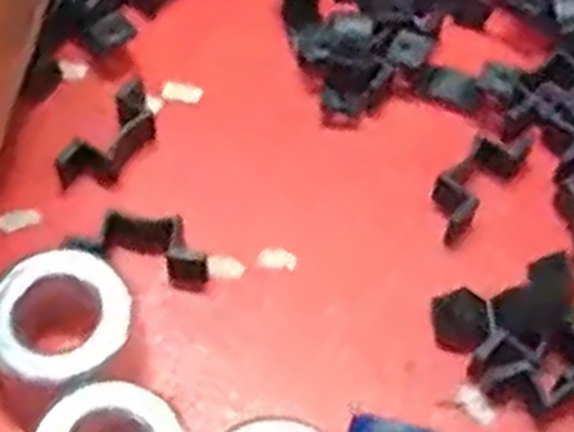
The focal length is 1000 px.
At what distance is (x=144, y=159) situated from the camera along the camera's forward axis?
0.484 m

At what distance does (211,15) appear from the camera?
0.529 metres

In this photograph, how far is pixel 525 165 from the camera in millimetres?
480

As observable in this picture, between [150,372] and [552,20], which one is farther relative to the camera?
[552,20]

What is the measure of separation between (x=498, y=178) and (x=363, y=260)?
0.253 feet

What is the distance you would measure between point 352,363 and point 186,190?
115mm

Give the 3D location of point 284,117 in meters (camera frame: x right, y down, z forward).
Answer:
(-0.001, -0.050, 0.503)

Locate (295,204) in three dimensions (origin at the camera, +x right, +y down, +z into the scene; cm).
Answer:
(0.4, -0.6, 47.7)

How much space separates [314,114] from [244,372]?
0.469 ft

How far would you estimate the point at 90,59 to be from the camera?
0.515m

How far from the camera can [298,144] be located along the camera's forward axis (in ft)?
1.626

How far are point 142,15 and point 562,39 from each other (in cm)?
21.4

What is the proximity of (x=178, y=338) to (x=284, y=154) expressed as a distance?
0.112m

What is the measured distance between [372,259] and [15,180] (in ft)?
0.567

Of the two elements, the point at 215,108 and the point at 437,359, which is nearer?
the point at 437,359

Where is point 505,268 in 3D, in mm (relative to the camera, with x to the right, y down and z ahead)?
(98, 24, 455)

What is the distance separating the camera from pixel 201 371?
16.82 inches

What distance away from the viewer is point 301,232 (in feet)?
1.534

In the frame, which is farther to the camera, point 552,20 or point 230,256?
point 552,20

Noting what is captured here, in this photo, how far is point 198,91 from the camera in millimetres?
507

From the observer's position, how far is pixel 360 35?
49.4 cm
